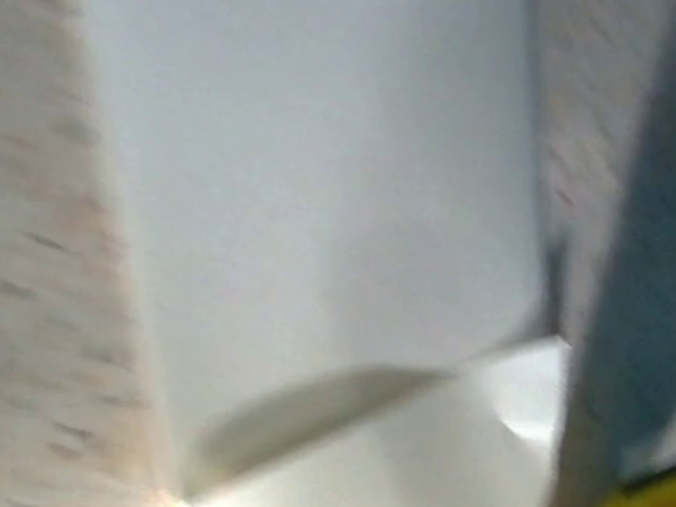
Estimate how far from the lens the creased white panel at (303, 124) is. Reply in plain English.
Estimated at 137 millimeters.
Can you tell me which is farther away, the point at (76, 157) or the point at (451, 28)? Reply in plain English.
Looks like the point at (451, 28).
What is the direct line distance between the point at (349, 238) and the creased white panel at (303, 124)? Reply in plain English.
Close to 22 millimeters.
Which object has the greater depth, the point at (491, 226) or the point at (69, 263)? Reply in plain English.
My answer is the point at (491, 226).
